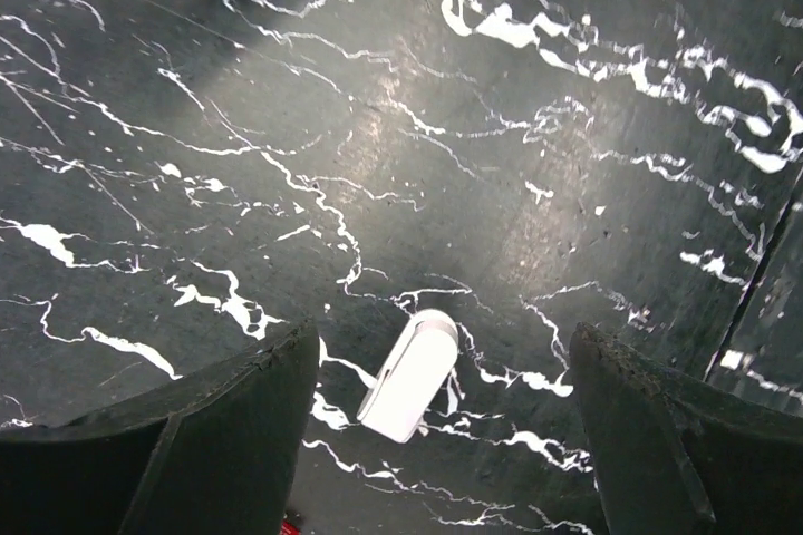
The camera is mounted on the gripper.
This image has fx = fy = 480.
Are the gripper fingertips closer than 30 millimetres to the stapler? no
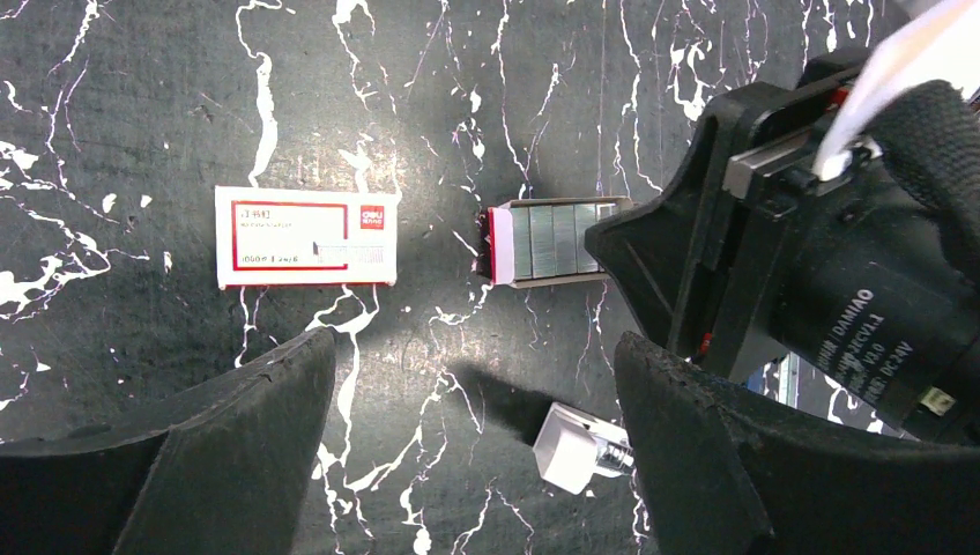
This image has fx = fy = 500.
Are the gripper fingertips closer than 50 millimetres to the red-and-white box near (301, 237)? no
